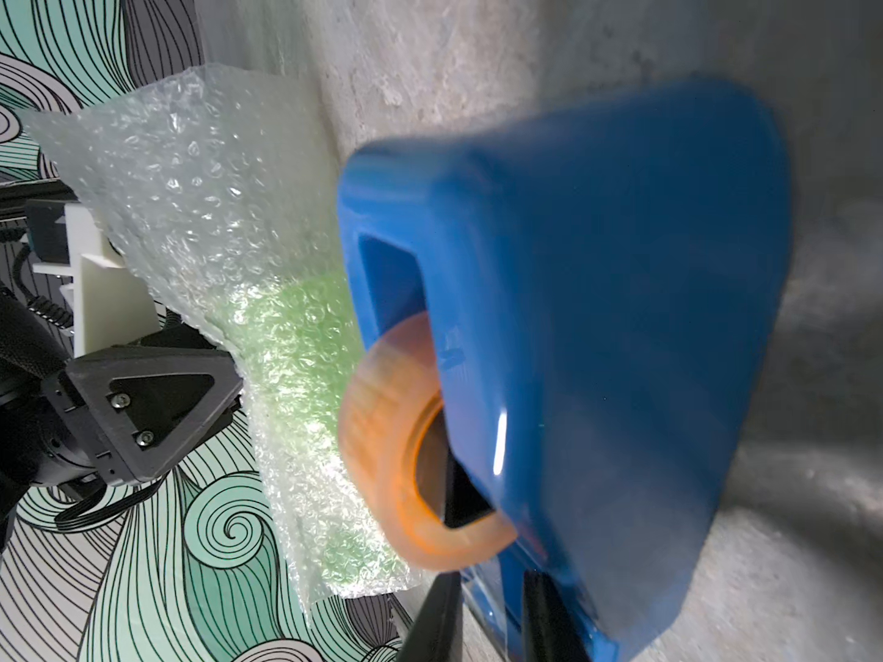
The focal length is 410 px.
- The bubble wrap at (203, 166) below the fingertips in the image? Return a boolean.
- False.
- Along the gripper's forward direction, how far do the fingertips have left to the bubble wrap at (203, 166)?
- 4.3 in.
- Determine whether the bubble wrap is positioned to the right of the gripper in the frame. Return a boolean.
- False
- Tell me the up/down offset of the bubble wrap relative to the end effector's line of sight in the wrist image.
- Up 3.2 in.
